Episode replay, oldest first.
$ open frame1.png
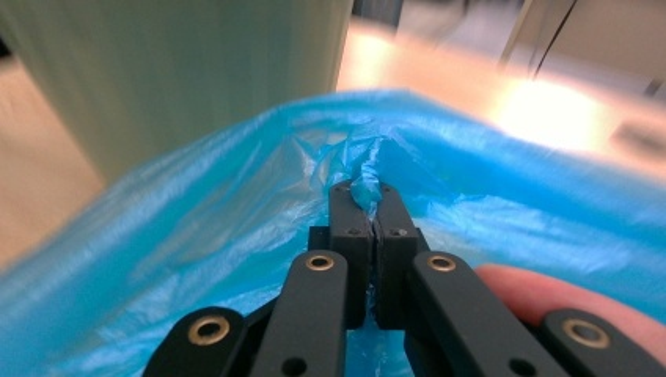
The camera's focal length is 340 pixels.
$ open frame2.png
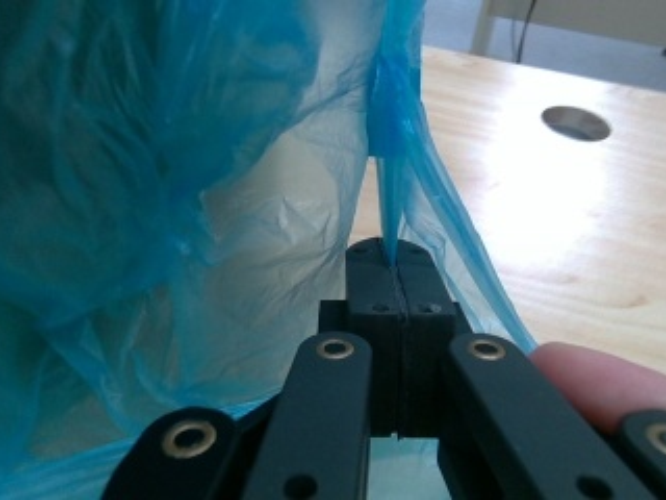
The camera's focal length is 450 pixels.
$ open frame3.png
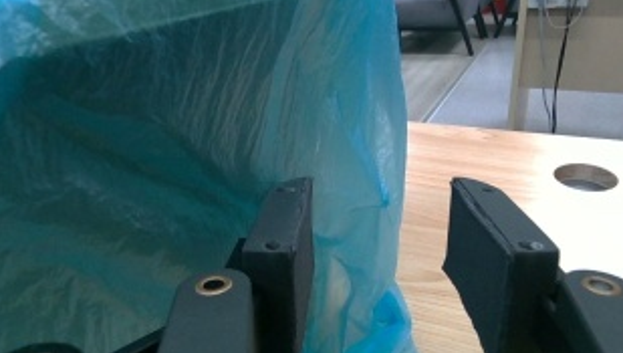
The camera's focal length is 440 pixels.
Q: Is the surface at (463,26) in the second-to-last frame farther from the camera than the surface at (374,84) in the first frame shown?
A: yep
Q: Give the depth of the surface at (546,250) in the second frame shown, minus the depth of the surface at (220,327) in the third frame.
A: 175mm
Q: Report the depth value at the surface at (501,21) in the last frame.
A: 3600mm
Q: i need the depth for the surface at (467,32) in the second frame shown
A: 2117mm
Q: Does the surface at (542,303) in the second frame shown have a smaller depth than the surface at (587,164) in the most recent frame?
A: yep
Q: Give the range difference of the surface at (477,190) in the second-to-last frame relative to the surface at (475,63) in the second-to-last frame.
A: -121mm
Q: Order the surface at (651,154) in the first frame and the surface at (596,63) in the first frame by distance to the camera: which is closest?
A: the surface at (651,154) in the first frame
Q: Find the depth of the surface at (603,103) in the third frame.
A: 2105mm
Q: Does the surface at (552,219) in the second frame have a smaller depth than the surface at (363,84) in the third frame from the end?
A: yep
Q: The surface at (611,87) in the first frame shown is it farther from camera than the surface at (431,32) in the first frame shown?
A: nope
